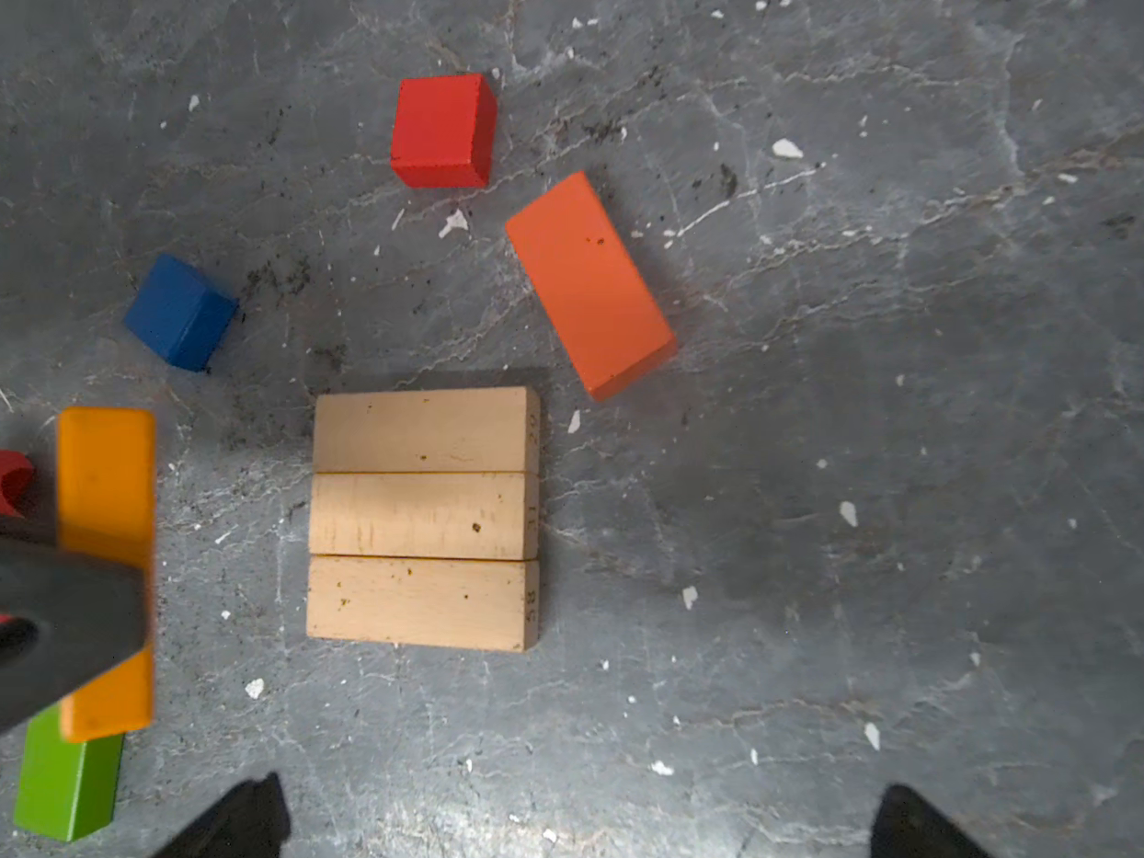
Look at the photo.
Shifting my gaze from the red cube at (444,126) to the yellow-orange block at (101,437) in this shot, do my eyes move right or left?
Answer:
left
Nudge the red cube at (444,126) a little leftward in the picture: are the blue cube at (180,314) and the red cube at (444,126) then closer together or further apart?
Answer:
closer together
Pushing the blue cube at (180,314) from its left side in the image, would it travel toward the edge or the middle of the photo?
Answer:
the middle
